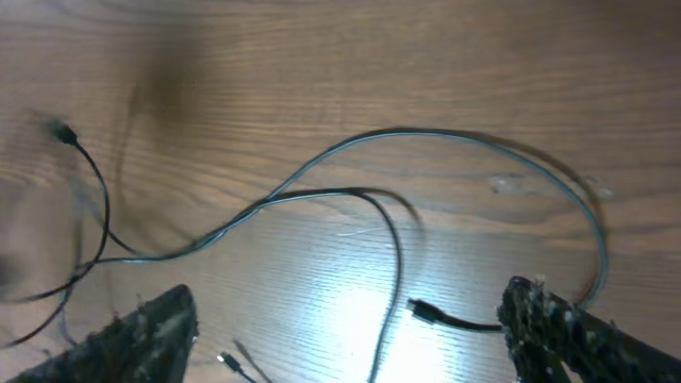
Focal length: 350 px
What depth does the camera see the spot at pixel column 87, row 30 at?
The depth is 420 millimetres.

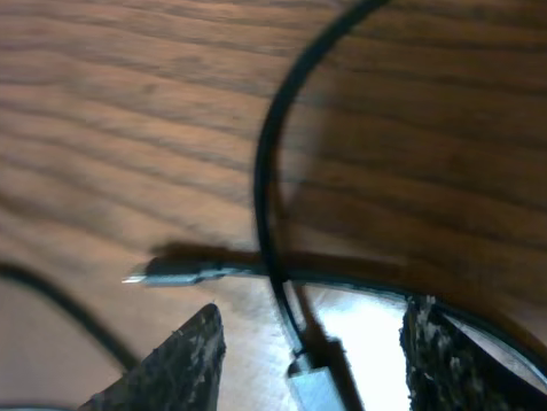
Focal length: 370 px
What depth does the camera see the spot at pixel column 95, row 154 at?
The depth is 135 millimetres.

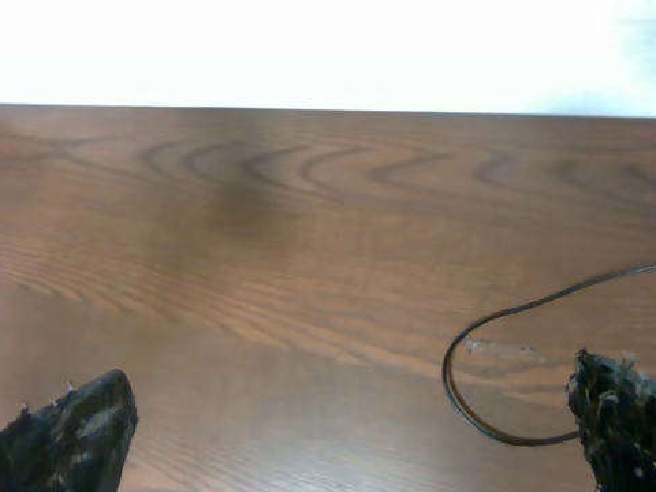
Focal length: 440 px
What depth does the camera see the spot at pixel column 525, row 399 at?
The depth is 449 millimetres.

